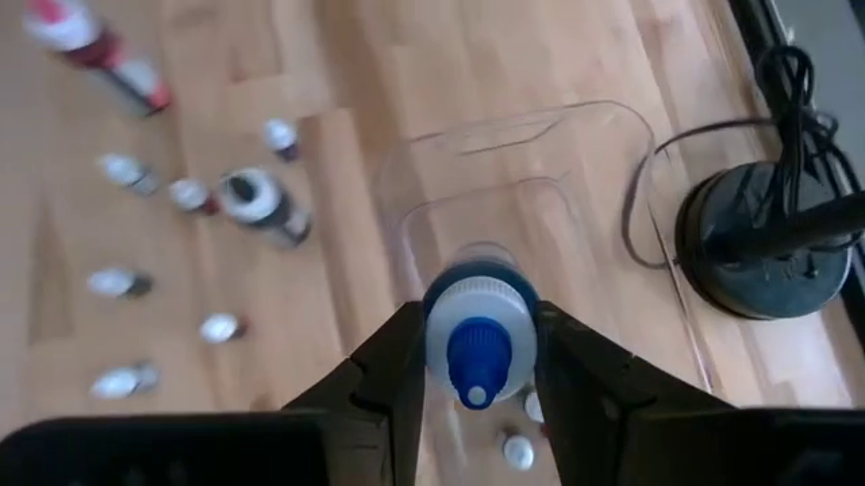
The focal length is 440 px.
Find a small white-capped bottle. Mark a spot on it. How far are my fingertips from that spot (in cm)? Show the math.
Where the fingertips would meet: pixel (482, 317), depth ≈ 10.9 cm
Small white-capped bottle: pixel (130, 174), depth ≈ 30.1 cm
Forward = object depth - fingertip depth = 30.1 - 10.9 = 19.2 cm
Right of the fingertips ≈ -22.5 cm
Down from the fingertips ≈ -6.6 cm
Straight-line distance = √(forward² + right² + down²) = √(19.2² + (-22.5)² + (-6.6)²) = 30.3 cm
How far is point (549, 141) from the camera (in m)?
0.37
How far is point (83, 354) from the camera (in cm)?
30.8
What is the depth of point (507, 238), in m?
0.35
